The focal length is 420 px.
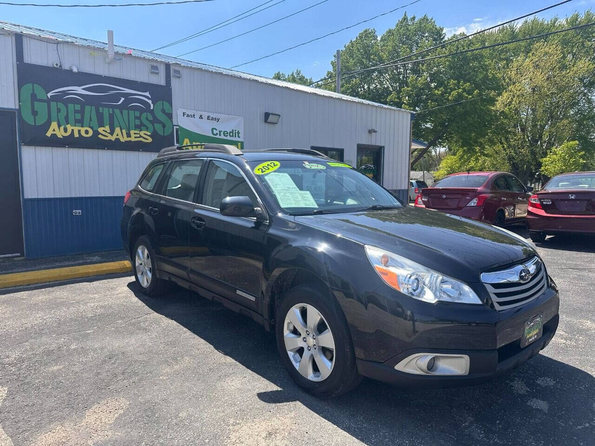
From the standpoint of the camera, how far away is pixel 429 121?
28.1 meters

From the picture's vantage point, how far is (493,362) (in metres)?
2.40

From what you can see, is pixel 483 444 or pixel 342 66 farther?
pixel 342 66

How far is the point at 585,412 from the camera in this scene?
2.70 m

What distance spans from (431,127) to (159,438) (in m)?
29.0

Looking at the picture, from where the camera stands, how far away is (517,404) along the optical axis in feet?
9.18

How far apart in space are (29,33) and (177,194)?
4.88 m

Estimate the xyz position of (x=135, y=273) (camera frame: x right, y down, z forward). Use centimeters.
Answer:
(-203, 64, 533)

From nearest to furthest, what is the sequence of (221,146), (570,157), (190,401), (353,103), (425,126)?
(190,401) → (221,146) → (353,103) → (570,157) → (425,126)

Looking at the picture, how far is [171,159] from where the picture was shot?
4883mm

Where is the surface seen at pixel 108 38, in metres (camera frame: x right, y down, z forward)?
(-3.36, -3.28, 7.53)

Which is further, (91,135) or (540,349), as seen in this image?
(91,135)

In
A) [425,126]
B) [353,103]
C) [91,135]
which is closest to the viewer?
[91,135]

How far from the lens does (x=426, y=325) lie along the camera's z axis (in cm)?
235

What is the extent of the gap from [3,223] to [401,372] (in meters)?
7.02

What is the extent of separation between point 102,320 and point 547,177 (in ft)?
108

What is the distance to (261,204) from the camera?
134 inches

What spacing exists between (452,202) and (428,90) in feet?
68.3

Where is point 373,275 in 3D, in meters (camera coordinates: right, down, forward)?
(0.46, 0.32, 2.54)

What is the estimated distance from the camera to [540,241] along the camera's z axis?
892cm

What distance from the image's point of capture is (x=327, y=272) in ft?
8.95

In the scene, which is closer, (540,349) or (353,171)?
(540,349)

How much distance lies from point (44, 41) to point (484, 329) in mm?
7857
